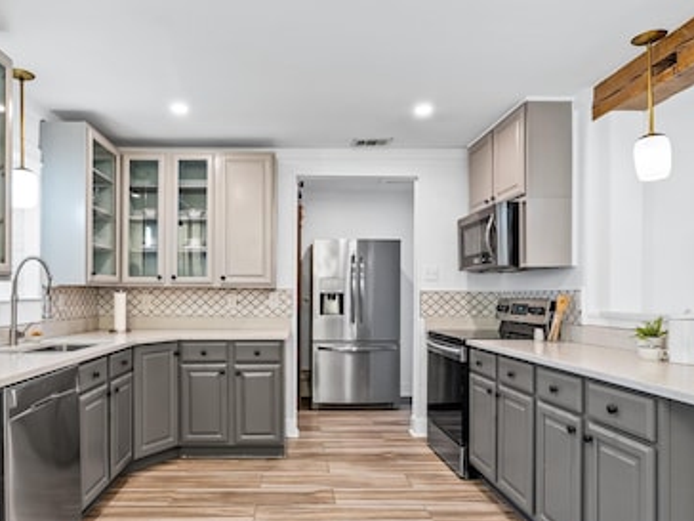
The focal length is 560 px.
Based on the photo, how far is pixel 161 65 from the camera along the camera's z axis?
2.97m

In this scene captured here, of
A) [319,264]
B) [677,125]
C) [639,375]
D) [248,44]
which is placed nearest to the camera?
[639,375]

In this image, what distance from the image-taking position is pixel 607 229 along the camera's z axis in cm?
348

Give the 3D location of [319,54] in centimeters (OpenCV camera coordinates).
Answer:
(-15, -104, 289)

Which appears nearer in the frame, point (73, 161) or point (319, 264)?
point (73, 161)

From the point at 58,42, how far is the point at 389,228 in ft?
14.3

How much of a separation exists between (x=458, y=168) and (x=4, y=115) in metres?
3.45

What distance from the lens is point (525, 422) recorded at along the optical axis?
283 cm

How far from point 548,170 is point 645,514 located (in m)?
2.31

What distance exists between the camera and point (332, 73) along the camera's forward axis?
3.14 m

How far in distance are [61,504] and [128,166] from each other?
270cm

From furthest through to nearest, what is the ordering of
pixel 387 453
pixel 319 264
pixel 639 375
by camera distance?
pixel 319 264 → pixel 387 453 → pixel 639 375

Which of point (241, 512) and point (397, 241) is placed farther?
point (397, 241)

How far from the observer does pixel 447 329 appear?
15.5 feet

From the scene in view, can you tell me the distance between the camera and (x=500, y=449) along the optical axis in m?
3.10

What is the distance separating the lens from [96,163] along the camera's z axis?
3.93m

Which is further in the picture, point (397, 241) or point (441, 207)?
point (397, 241)

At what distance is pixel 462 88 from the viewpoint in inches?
136

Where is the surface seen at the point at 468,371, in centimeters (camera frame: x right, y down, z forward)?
(75, 70, 359)

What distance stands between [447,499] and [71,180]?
123 inches

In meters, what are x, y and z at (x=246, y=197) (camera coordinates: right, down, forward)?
(-0.79, -0.48, 4.34)

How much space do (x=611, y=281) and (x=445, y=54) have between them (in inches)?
64.7

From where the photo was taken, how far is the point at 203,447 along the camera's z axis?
385cm
